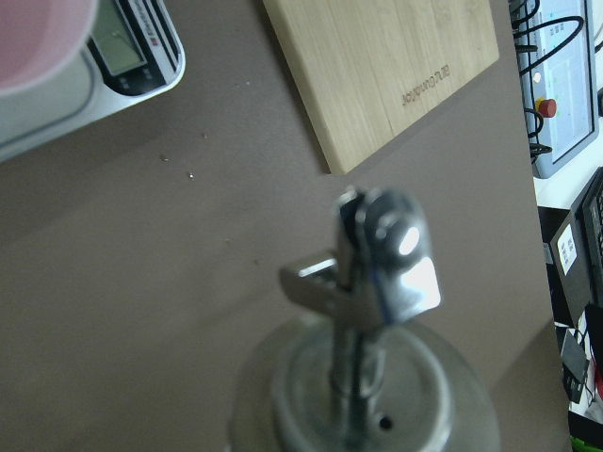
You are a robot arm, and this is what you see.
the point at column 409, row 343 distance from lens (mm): 209
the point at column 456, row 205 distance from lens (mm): 472
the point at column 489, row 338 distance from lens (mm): 558
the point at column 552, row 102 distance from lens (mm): 662
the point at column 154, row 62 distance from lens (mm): 247
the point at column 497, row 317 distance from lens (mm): 562
